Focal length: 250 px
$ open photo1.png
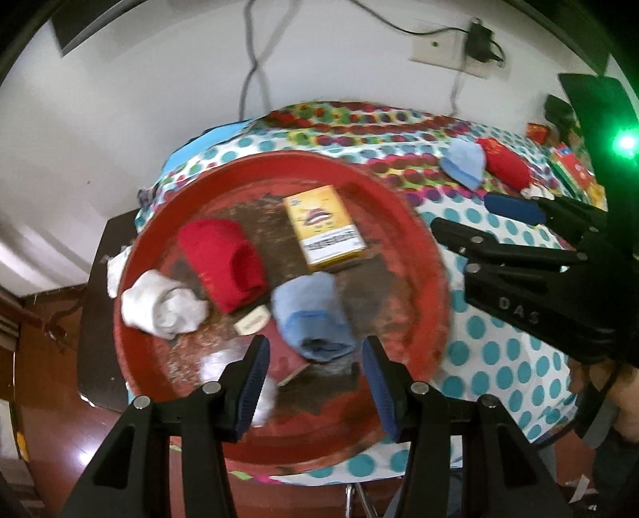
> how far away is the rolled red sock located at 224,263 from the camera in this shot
7.0in
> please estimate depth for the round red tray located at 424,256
8.2in
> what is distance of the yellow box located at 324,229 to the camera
8.5in
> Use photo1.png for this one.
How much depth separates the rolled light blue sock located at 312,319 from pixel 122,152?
7.1in
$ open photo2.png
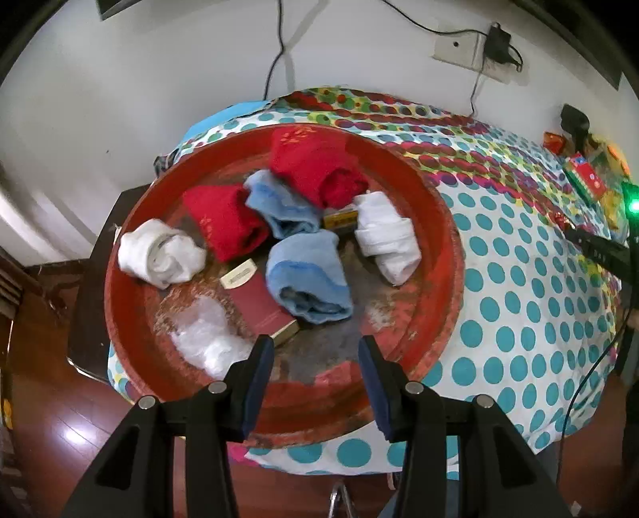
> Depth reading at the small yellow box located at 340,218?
7.6in
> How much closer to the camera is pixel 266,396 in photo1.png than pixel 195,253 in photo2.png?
1.1in
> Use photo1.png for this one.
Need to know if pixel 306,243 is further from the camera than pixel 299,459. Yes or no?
Yes
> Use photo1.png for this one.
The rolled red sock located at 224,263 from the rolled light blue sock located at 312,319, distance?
3.1in
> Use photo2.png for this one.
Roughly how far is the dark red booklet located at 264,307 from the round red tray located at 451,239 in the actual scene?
5.9in
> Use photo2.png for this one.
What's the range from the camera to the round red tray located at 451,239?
6.7in
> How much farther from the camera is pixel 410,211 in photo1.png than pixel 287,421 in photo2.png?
3.0in
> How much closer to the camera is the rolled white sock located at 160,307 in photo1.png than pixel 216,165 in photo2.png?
3.3in
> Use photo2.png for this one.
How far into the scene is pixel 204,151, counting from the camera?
9.6in
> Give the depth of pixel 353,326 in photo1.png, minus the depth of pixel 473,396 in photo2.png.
2.4in
